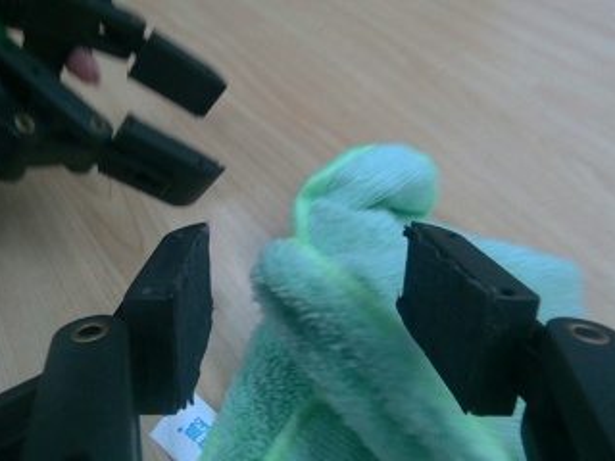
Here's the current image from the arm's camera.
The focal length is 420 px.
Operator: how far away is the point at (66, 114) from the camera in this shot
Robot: 119 millimeters
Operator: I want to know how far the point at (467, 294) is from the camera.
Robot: 77 millimeters
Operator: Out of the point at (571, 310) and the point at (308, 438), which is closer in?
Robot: The point at (308, 438)
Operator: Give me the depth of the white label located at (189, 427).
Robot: 143 millimeters
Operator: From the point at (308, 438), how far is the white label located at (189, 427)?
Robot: 42 millimeters
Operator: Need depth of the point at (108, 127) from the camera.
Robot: 128 millimeters
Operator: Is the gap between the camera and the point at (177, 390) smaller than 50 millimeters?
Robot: No
